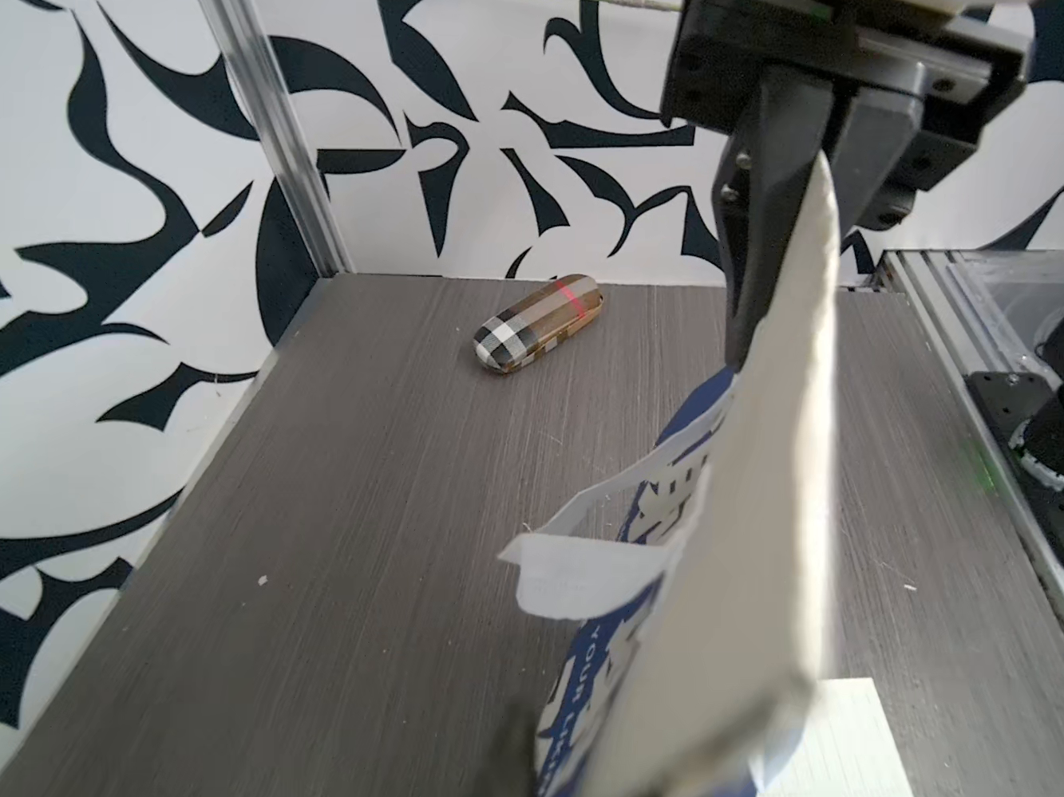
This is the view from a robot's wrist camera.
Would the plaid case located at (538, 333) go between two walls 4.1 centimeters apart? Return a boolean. false
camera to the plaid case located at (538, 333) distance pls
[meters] Depth: 0.557 meters.
